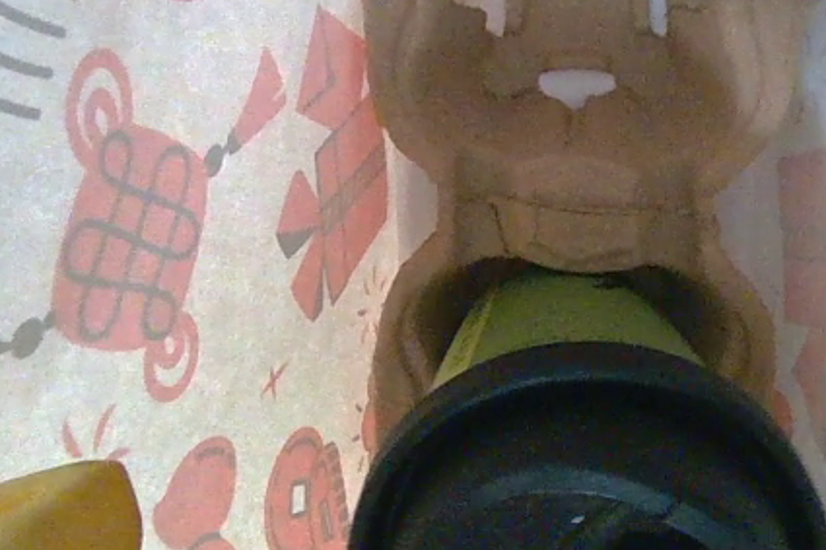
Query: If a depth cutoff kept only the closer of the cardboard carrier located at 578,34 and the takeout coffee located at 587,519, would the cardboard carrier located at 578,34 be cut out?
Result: yes
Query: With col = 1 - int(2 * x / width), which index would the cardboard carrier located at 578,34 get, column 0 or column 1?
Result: column 0
